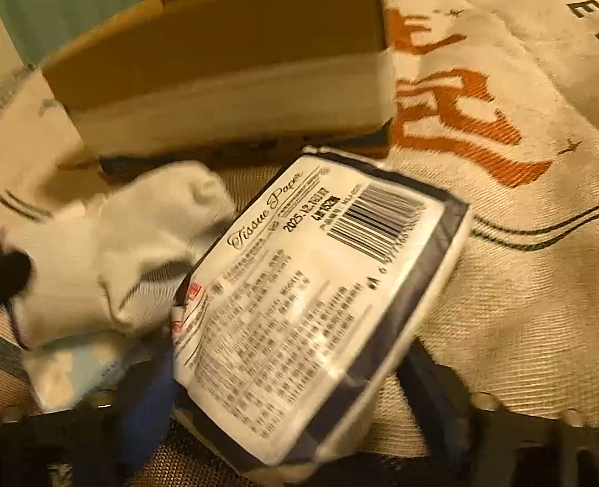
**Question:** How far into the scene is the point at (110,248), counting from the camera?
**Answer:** ~13 cm

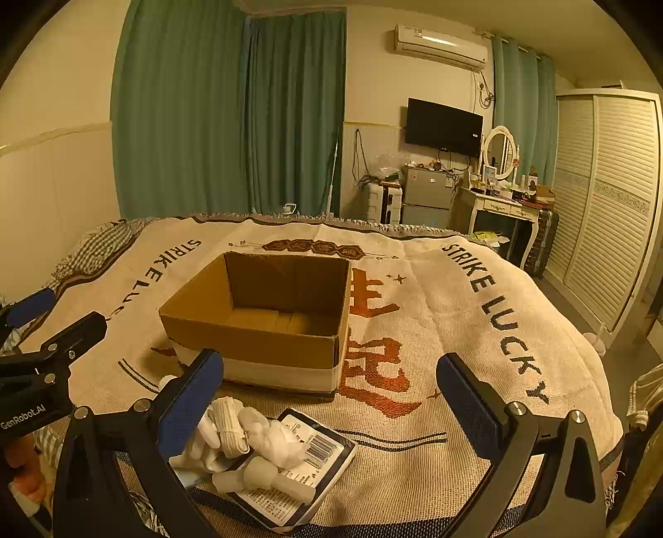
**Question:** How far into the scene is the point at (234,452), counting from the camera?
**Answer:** ~17 cm

